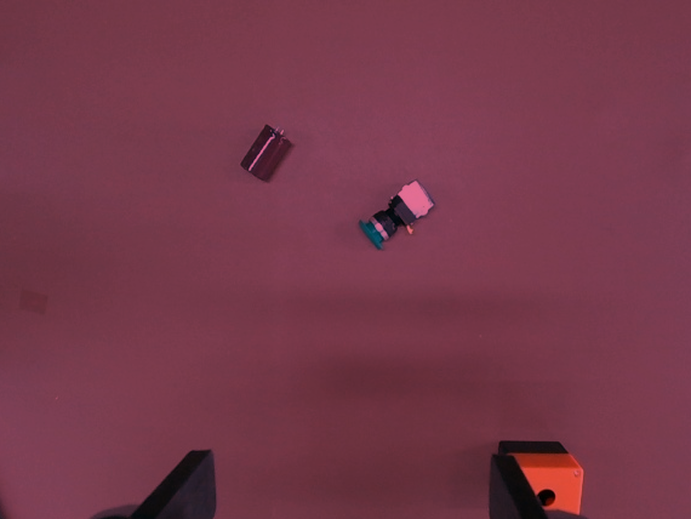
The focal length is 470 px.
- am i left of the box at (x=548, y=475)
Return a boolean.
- true
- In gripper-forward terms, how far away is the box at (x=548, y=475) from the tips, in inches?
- About 12.5 inches along the axis.
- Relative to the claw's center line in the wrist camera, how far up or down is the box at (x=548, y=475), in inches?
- Go 6.9 inches down.
